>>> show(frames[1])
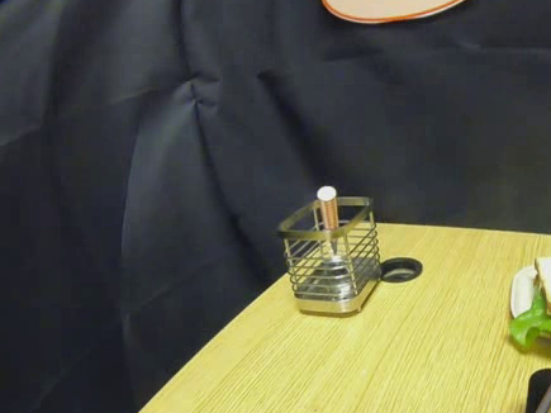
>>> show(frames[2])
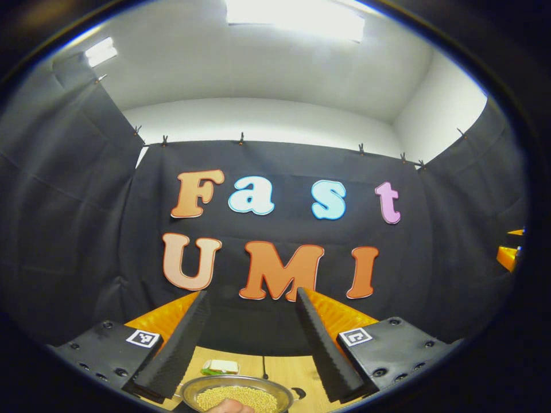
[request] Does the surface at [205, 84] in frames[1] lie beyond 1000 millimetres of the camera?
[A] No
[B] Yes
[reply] A
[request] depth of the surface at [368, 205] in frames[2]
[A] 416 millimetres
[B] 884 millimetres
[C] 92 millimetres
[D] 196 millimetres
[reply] B
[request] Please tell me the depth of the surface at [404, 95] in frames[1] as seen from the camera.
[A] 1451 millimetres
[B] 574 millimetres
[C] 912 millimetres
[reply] B
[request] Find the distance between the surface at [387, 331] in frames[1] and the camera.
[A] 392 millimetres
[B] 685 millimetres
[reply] A
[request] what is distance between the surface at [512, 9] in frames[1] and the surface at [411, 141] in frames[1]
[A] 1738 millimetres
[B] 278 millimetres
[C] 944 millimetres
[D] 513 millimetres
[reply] B
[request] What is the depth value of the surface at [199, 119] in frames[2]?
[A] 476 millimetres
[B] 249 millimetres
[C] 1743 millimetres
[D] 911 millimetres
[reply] C
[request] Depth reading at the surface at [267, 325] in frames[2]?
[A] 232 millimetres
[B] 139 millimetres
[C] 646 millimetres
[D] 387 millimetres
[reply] C
